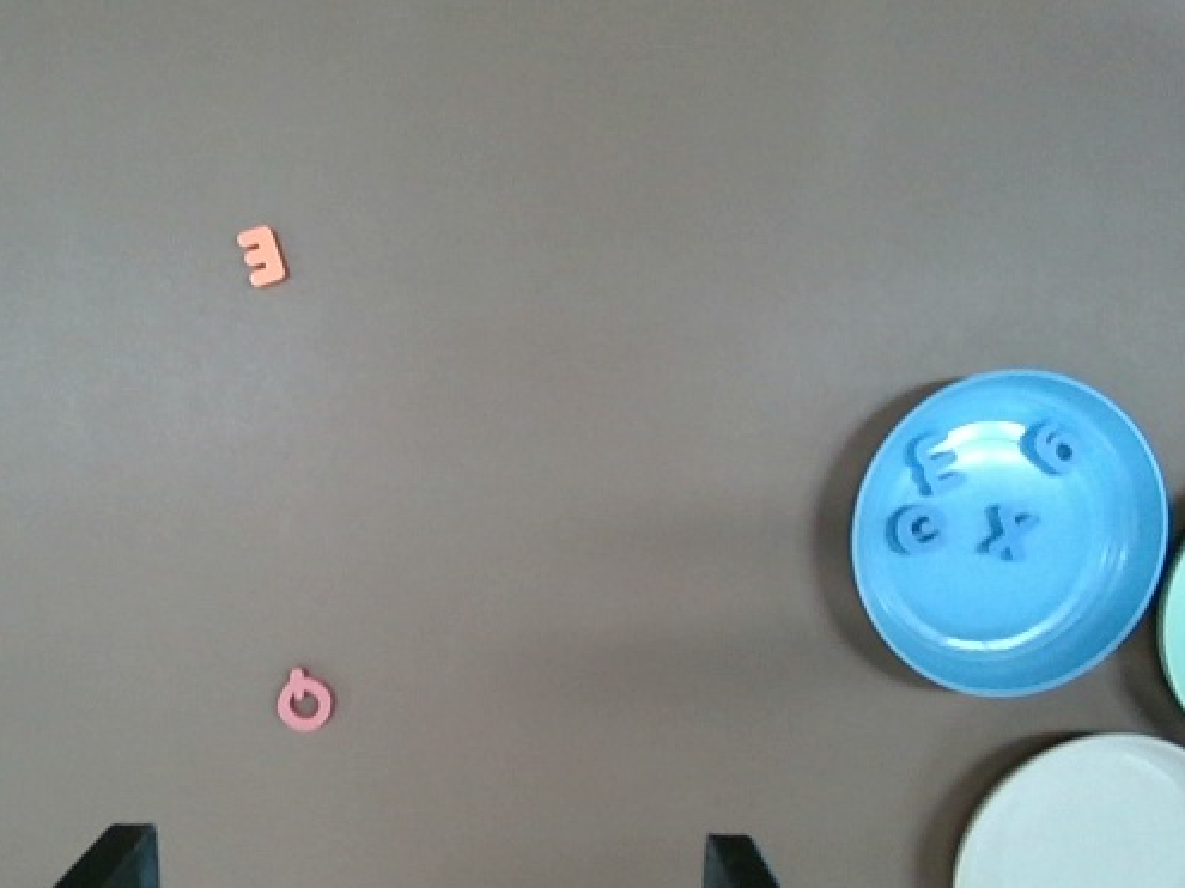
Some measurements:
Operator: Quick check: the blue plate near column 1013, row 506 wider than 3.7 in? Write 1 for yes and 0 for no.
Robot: 1
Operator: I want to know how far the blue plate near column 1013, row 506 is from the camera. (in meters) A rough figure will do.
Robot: 0.58 m
